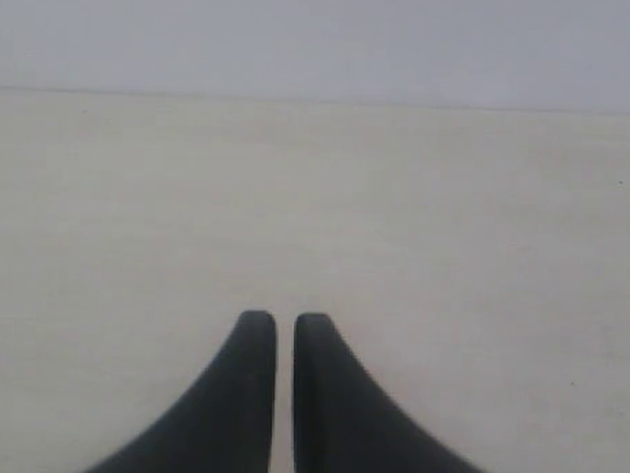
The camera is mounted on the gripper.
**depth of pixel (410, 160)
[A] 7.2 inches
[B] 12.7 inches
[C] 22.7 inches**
[C] 22.7 inches

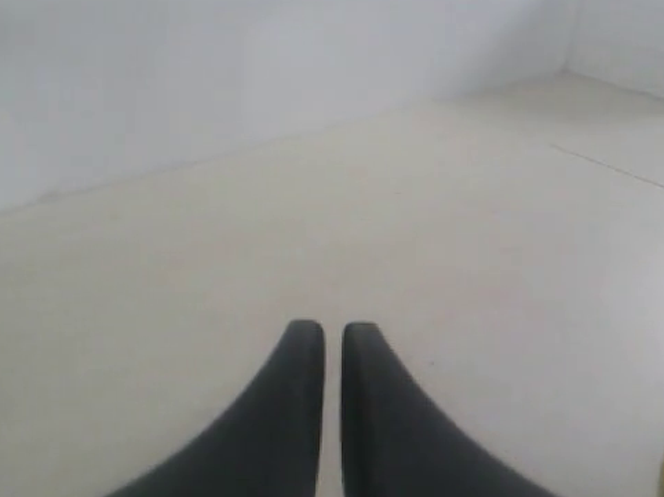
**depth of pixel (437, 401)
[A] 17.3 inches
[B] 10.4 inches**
[A] 17.3 inches

